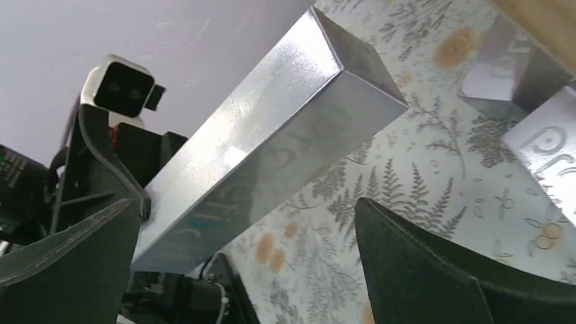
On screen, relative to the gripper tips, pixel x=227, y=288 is lower.
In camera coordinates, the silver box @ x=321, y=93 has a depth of 14.0 centimeters.
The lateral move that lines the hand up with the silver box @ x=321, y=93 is 2.6 centimeters to the right.
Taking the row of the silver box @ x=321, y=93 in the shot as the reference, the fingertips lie below it.
